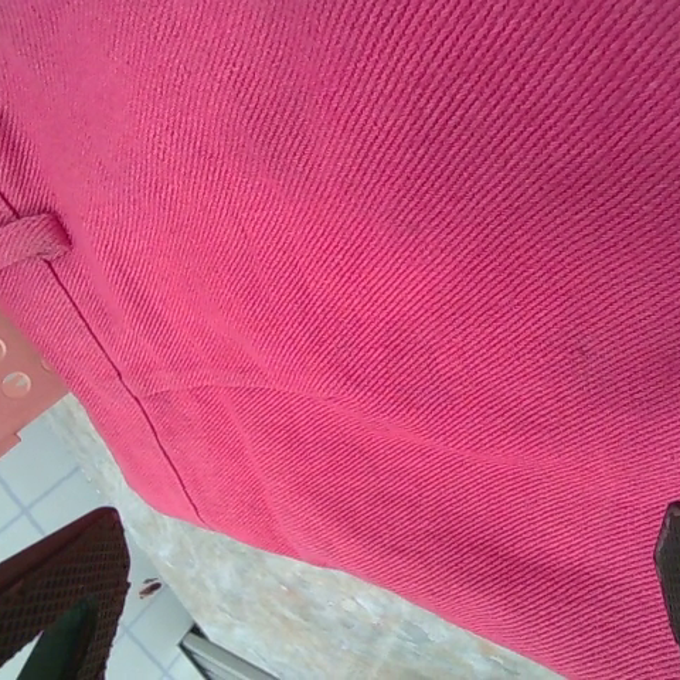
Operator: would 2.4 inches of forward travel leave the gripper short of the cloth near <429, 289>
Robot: No.
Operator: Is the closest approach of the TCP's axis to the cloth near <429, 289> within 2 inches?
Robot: Yes.
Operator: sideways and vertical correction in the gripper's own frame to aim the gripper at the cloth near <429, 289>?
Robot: 0.3 inches to the right, 1.2 inches up.
